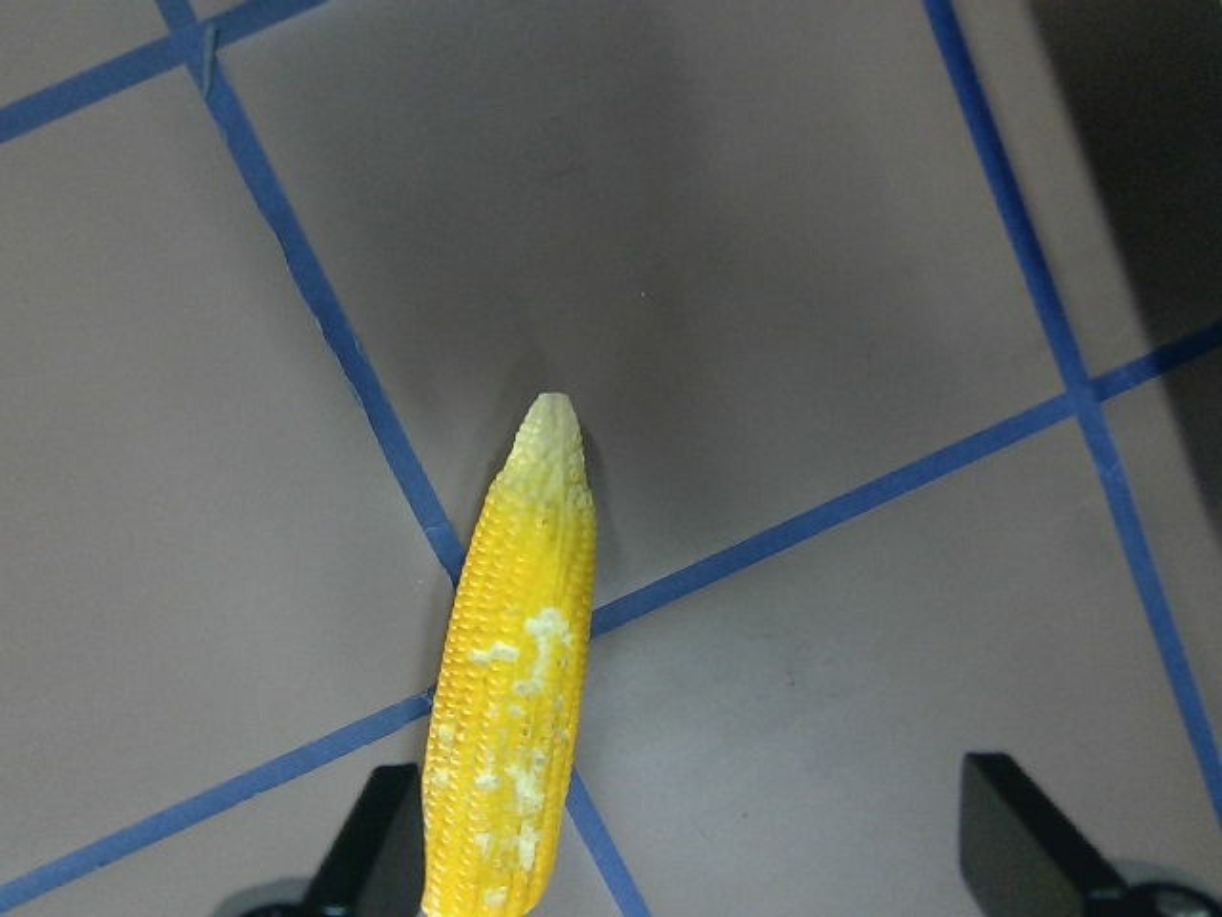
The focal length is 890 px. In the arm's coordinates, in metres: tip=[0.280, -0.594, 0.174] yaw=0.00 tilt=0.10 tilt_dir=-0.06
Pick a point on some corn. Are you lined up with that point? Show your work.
Corn: pixel (506, 705)
Going straight down, the gripper lands at: (607, 563)
Offset right in the image ~ -0.036 m
Offset up in the image ~ -0.034 m
Image right, in the arm's axes = (cos(yaw), sin(yaw)) = (cos(0.00), sin(0.00)) = (1.000, 0.000)
Image up, in the arm's axes = (-sin(yaw), cos(yaw)) = (0.000, 1.000)
Move = offset right * image right + offset up * image up = -0.036 * (1.000, 0.000) + (-0.034) * (0.000, 1.000) = (-0.036, -0.034) m
Target = tip + move = (0.280, -0.594) + (-0.036, -0.034) = (0.244, -0.628) m
Distance to move = sqrt((-0.036)**2 + (-0.034)**2) = 0.050 m
Lined up (within 0.02 m)? 0.050 >= 0.02, so no
